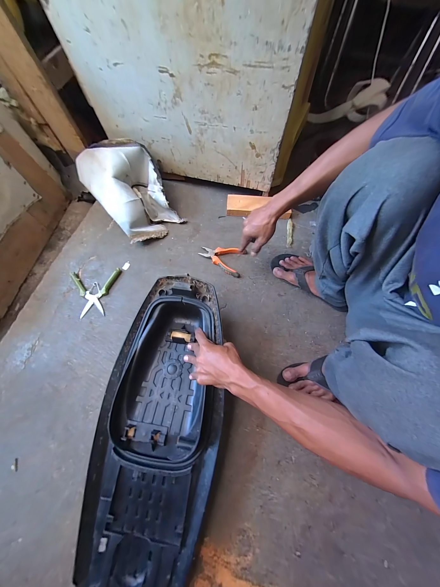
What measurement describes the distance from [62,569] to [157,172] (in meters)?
0.996

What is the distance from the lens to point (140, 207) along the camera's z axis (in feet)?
2.131

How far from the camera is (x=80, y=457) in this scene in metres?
0.473

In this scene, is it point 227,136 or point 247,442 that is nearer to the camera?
point 247,442

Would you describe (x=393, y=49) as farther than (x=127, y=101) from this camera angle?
Yes

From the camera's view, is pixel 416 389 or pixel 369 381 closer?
pixel 416 389

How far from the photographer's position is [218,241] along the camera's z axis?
718mm

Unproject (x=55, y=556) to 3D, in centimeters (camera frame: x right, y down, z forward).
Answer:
(-34.1, 54.3, 40.8)

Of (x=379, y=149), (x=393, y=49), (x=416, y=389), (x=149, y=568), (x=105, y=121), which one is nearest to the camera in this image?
(x=416, y=389)

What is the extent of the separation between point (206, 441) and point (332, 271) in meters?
0.449

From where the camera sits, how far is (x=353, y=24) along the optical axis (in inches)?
34.06

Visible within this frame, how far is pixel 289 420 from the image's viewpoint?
303mm

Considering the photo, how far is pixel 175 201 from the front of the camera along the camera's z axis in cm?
75.4

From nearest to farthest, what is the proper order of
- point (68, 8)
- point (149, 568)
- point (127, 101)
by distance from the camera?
point (149, 568) < point (68, 8) < point (127, 101)

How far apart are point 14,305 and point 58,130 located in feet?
2.171

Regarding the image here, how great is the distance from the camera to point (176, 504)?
40.7cm

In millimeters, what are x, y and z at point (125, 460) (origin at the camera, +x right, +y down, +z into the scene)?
(-198, 349, 412)

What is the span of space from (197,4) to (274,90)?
0.211 m

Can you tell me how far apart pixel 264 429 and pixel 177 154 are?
0.883 m

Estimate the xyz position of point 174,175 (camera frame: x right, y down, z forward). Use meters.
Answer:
(-0.179, -0.464, 0.781)

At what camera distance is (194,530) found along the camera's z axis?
38.1 centimetres

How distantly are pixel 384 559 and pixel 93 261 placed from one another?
1042mm

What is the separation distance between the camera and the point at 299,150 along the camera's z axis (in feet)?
3.152
